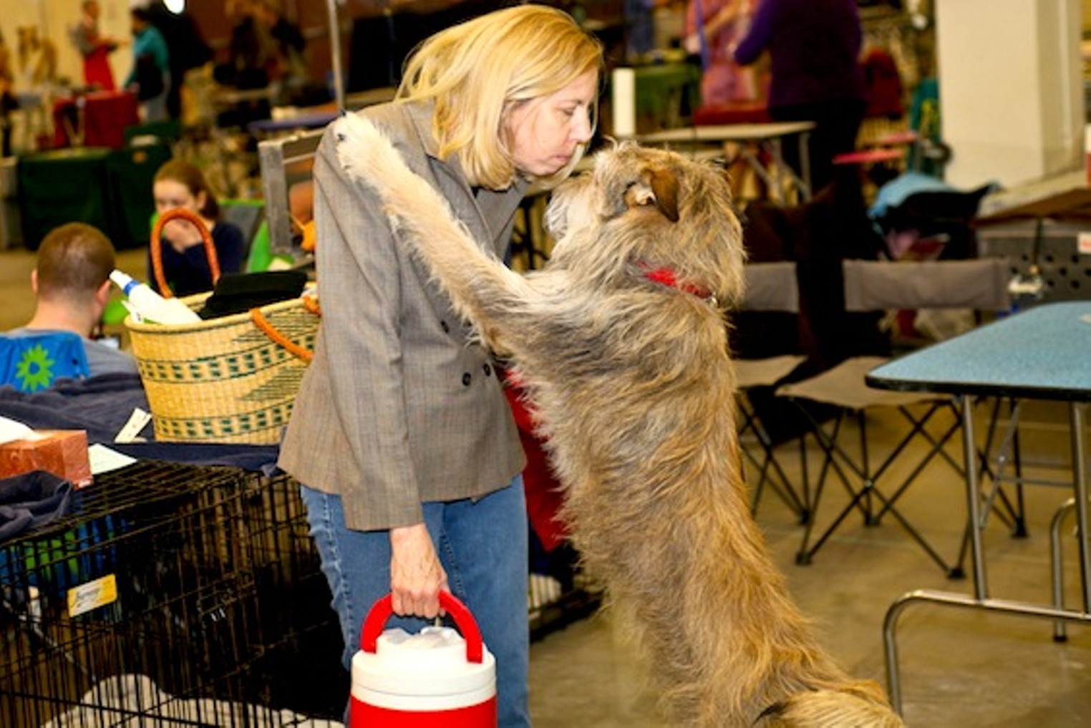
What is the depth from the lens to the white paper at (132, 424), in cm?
367.4
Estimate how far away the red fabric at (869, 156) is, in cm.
858.6
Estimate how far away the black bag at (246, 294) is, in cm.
350.4
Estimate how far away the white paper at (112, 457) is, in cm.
326.6
